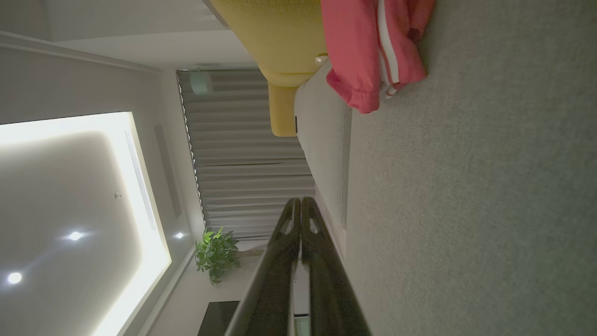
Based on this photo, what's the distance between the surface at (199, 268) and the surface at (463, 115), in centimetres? 401.2 centimetres
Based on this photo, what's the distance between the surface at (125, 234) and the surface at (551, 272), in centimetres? 325.9 centimetres
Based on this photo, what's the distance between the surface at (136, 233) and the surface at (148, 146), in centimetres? 119.8 centimetres
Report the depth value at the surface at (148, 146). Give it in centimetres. 315.4 centimetres
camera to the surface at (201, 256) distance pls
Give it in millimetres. 3517 millimetres
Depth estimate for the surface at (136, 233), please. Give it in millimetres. 2741 millimetres
